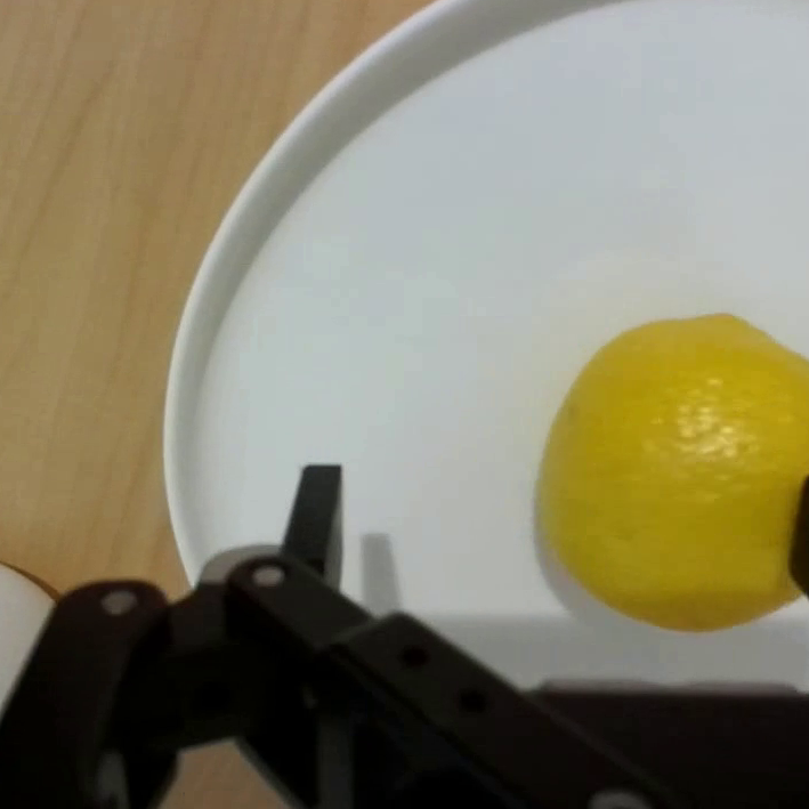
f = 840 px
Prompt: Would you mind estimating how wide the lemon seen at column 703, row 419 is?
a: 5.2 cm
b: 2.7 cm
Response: a: 5.2 cm

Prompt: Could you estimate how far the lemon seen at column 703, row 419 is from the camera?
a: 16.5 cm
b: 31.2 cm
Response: a: 16.5 cm

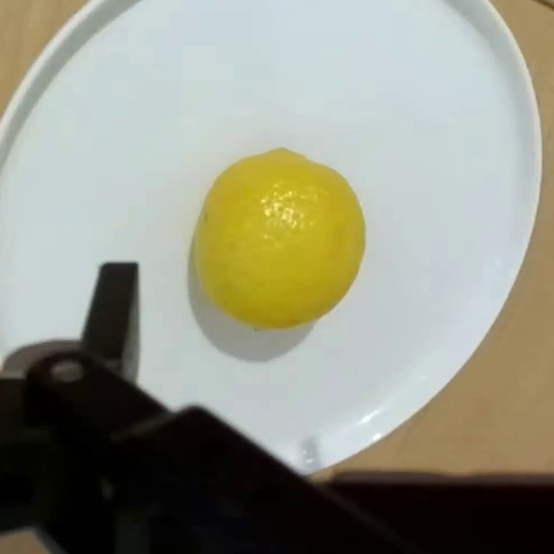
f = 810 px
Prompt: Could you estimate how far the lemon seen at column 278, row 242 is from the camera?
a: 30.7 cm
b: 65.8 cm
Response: a: 30.7 cm

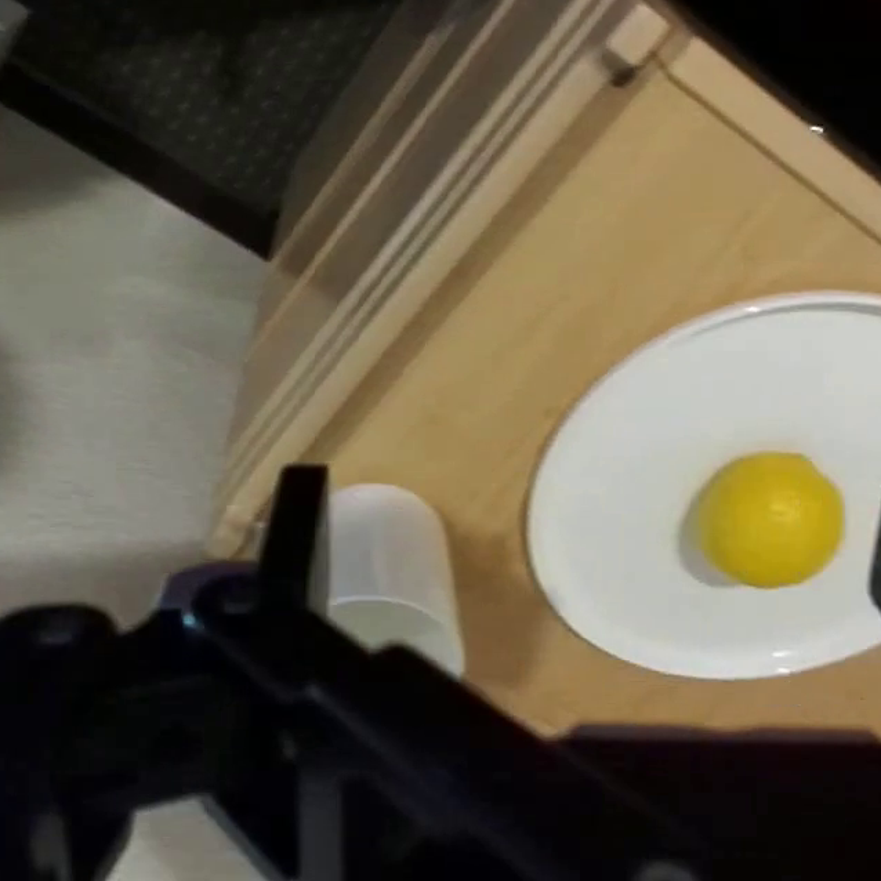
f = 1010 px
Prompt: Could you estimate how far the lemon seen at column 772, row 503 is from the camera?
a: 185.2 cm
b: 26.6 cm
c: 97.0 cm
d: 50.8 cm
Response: d: 50.8 cm

